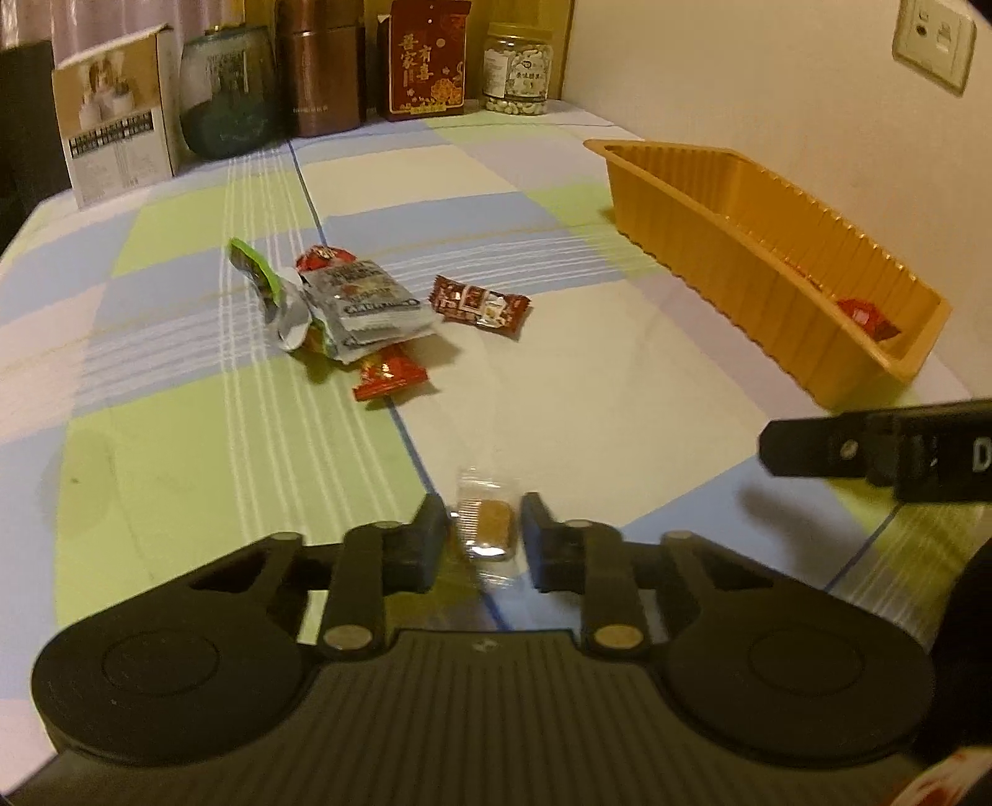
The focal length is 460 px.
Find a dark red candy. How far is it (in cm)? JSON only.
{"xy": [480, 302], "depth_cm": 23.8}
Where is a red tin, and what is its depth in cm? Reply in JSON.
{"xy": [425, 59], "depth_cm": 46.9}
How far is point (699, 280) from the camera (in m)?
0.28
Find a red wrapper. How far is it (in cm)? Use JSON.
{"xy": [390, 371], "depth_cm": 20.0}
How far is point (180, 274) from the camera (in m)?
0.27
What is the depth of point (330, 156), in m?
0.43
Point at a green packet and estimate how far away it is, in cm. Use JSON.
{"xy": [254, 273], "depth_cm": 22.8}
